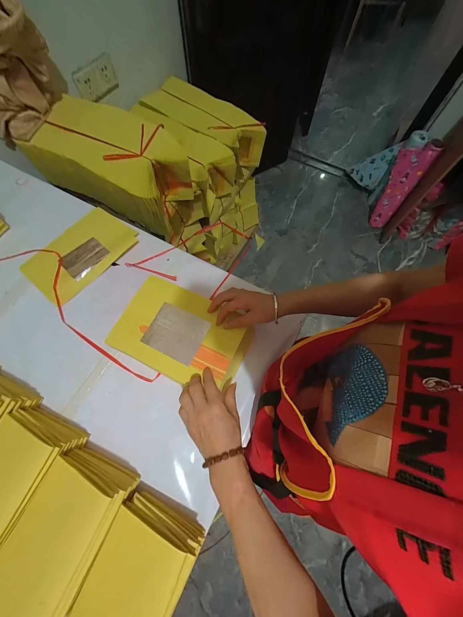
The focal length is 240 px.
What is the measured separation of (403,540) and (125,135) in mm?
1000

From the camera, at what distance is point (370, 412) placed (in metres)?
0.193

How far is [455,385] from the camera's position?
15.6 cm

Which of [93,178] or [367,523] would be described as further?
[93,178]

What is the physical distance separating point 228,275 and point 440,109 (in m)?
1.874

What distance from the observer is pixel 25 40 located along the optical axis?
57.8 cm

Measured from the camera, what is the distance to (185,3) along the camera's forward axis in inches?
37.30

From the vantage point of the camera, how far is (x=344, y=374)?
0.761 feet

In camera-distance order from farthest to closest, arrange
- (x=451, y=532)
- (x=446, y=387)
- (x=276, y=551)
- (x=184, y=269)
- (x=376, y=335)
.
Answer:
1. (x=184, y=269)
2. (x=276, y=551)
3. (x=376, y=335)
4. (x=446, y=387)
5. (x=451, y=532)

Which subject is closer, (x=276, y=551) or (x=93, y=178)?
(x=276, y=551)

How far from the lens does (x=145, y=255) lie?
57.2 cm

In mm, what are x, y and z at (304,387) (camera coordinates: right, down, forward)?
(95, 103, 308)

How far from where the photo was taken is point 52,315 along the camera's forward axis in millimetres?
562

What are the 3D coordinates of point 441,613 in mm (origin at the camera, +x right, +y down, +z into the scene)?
(118, 172, 133)

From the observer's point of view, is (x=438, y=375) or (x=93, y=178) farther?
(x=93, y=178)

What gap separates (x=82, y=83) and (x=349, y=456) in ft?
4.016

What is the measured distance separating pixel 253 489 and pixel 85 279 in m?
0.522

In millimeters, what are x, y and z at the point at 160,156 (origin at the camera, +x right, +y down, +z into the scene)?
(-228, -493, 761)

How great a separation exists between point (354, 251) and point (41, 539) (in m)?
1.951

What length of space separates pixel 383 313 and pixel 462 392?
0.087m

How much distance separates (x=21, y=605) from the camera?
27.2 cm

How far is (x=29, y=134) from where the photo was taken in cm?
68.3

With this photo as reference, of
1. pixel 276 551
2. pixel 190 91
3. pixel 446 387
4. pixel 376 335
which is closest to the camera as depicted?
pixel 446 387
